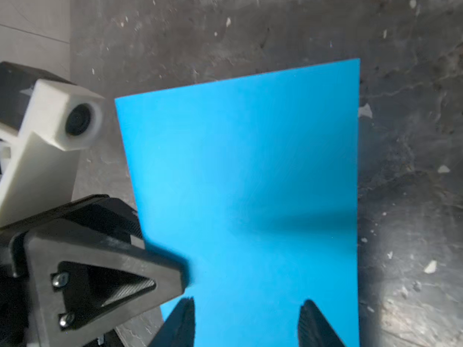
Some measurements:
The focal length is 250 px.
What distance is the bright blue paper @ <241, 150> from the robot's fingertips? 2.4 inches.
